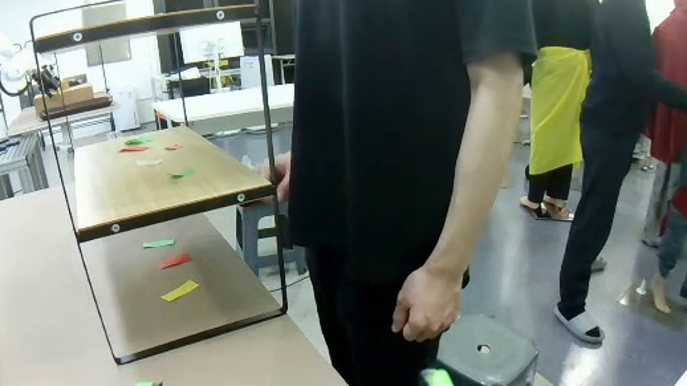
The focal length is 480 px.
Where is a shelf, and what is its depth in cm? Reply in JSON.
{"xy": [210, 181], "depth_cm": 52.5}
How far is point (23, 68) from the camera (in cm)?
212.6
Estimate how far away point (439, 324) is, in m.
0.53
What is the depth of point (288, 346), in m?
0.51
